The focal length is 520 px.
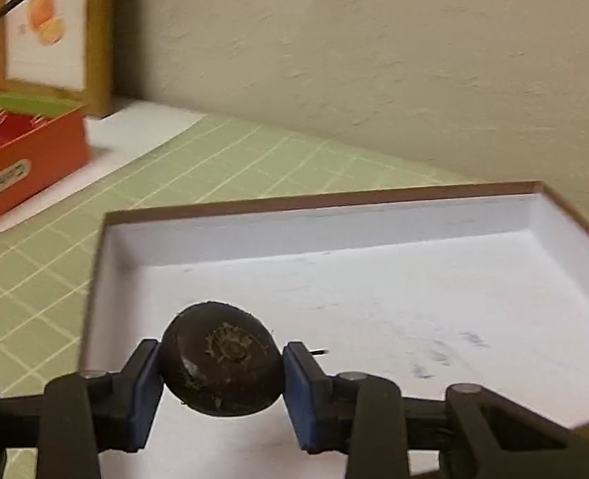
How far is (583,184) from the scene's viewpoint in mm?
427

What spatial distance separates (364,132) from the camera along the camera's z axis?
0.515 meters

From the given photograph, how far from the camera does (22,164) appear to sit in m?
0.391

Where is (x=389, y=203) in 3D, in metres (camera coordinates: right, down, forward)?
(0.064, -0.024, 0.346)

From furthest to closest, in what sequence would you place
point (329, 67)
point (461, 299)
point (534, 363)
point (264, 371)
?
point (329, 67)
point (461, 299)
point (534, 363)
point (264, 371)

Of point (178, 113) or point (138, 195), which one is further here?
point (178, 113)

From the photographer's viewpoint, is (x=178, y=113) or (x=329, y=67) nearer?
(x=329, y=67)

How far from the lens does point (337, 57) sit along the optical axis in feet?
1.613

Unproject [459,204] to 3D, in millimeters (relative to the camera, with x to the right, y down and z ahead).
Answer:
(117, -24, 358)

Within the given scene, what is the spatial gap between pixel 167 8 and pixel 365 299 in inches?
16.91

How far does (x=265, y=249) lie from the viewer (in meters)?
0.342

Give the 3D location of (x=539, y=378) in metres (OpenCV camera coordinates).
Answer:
(0.137, 0.076, 0.260)

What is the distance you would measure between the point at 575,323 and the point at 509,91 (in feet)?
0.731

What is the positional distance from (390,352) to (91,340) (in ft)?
0.509

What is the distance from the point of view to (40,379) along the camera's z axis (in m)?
0.247

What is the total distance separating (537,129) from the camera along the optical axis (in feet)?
1.405

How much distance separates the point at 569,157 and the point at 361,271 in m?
0.244

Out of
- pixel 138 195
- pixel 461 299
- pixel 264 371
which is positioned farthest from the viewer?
pixel 138 195

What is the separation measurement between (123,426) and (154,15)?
576 mm

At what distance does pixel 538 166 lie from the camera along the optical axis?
0.443m

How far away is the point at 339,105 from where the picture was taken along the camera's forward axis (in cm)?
51.6

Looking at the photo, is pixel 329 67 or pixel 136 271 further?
pixel 329 67

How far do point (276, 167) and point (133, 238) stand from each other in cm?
17.5
